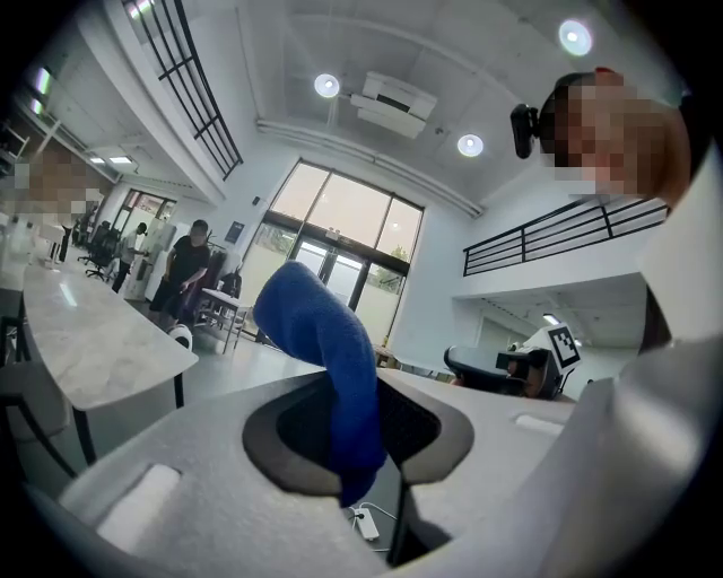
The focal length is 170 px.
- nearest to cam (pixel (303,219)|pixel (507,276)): pixel (507,276)
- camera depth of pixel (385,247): 3.8 meters
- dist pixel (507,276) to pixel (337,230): 3.4 meters
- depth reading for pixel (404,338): 3.4 meters
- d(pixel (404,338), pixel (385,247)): 2.0 meters
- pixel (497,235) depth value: 2.9 meters
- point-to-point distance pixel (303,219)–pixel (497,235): 4.1 meters
